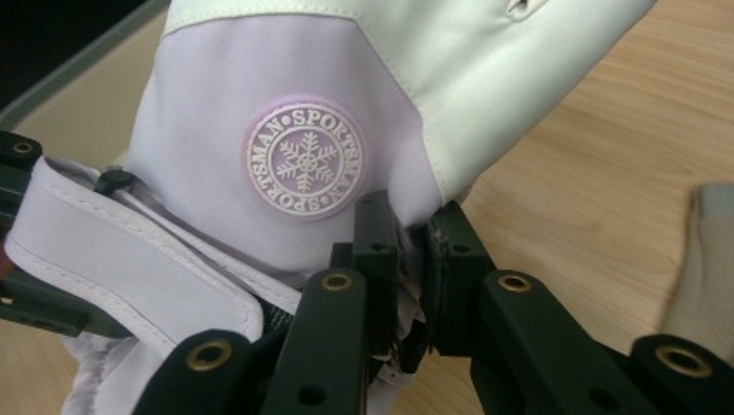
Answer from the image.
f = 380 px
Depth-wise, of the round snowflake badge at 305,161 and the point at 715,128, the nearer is the round snowflake badge at 305,161.
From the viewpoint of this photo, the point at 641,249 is 21.2 centimetres away.
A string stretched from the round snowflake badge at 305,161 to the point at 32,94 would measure 35.0 centimetres.
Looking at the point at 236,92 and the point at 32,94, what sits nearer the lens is the point at 236,92.
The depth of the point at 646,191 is 22.8 centimetres.
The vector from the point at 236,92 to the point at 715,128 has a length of 29.4 centimetres.
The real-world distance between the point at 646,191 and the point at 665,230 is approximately 2.7 centimetres.
